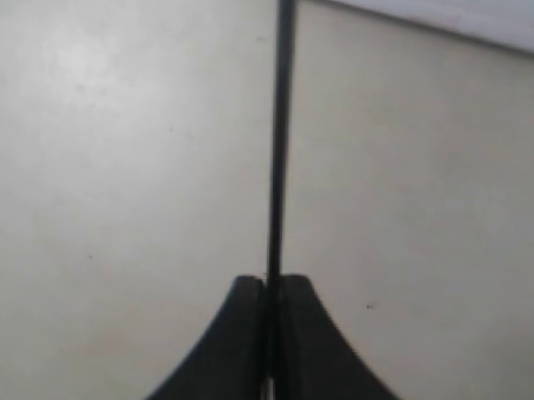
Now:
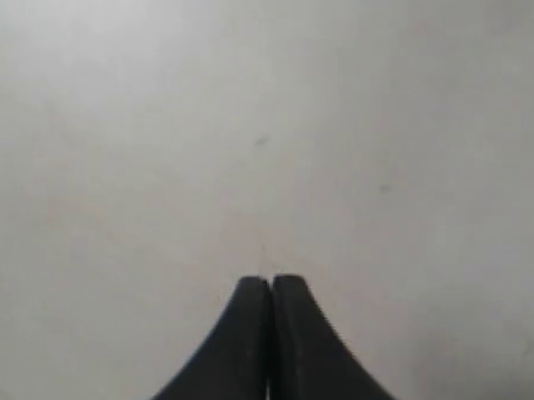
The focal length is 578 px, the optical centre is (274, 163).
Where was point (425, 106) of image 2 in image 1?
[403, 213]
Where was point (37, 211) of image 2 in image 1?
[81, 327]
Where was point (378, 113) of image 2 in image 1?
[364, 222]
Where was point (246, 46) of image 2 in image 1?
[250, 173]
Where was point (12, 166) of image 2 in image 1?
[58, 289]
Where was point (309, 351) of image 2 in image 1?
on the gripper
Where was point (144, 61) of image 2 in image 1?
[166, 191]
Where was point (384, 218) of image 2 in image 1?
[379, 313]
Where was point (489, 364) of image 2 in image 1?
out of view
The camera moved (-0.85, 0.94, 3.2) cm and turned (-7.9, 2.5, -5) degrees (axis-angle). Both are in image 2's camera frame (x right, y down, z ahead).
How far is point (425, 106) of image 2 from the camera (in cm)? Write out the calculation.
Same point in image 1: (403, 213)
Lens distortion: small
Corrected for the turn = (403, 213) rotated by (7.9, -2.5, 5) degrees = (375, 143)
Shift in x = 375 − 425 = -50 px
Pixels from centre = 375 − 274 = 101 px
Depth = (focal length × move right − pixels from centre × move ahead) ÷ shift = (578 × (-0.85) − 101 × 3.2) ÷ (-50) = (-491.3 − 323.2) ÷ (-50) = -814.5 ÷ (-50) = 16.3 cm
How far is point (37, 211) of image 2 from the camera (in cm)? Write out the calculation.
Same point in image 1: (81, 327)
Lens distortion: small
Corrected for the turn = (81, 327) rotated by (7.9, -2.5, 5) degrees = (48, 227)
Shift in y = 227 − 211 = 16 px
Pixels from centre = 227 − 163 = 64 px
Depth = (focal length × move down − pixels from centre × move ahead) ÷ shift = (578 × 0.94 − 64 × 3.2) ÷ 16 = (543.32 − 204.8) ÷ 16 = 338.52 ÷ 16 = 21.2 cm
